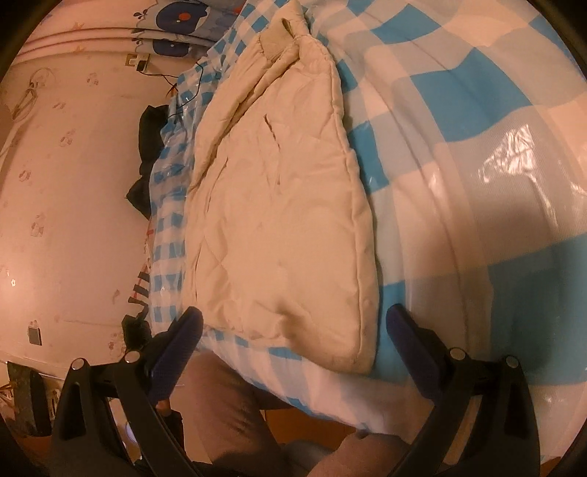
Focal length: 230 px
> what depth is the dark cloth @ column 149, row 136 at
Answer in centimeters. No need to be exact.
72 centimeters
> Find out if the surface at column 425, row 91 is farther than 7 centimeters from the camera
yes
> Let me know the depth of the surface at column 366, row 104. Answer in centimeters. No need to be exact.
14 centimeters
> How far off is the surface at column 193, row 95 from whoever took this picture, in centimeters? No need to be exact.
67 centimeters
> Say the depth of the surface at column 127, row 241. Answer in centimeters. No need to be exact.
85 centimeters
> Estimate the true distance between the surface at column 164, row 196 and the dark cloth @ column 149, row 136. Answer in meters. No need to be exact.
0.29 meters
